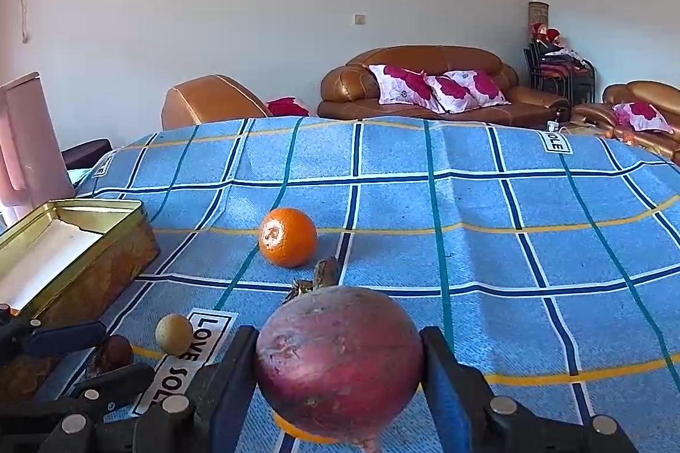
If the frame were rotated by one half-turn, where would the small pale yellow round fruit located at (x=173, y=330) sit relative to the orange located at (x=288, y=232), right or left?
Answer:
right
For someone standing behind the camera and facing the same way, is the small pale yellow round fruit located at (x=173, y=330) to their right or left of the orange located at (x=288, y=232)?
Answer:
left
